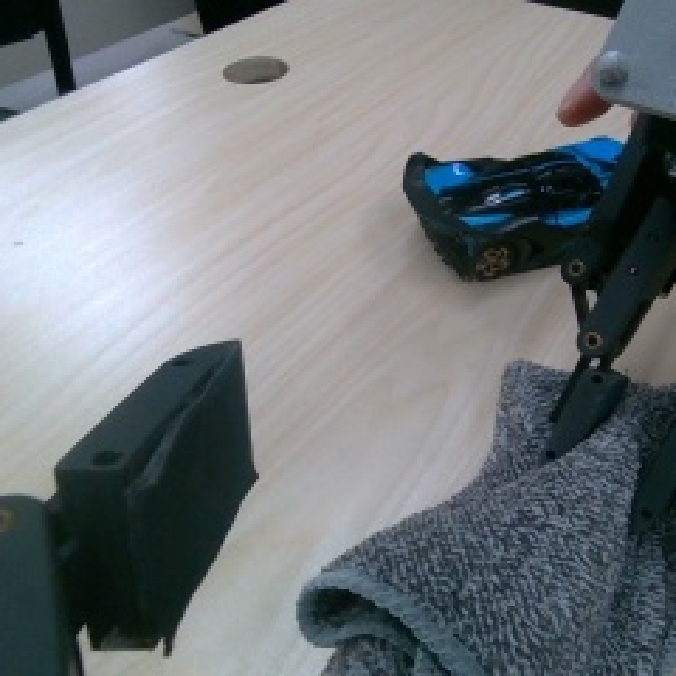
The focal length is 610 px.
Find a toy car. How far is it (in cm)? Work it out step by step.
Position in the image: (502, 209)
Endpoints: (512, 162), (521, 272)
Size in pixels = sqrt((521 - 512)^2 + (272 - 162)^2) = 110 px
Real size ≈ 5.6 cm
Depth = focal length * real size / size in pixels = 610 * 5.6 / 110 = 31.1 cm
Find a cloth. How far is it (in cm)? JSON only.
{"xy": [511, 584], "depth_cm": 13.7}
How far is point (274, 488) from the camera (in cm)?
21.6
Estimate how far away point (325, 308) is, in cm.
28.0
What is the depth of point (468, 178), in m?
0.30
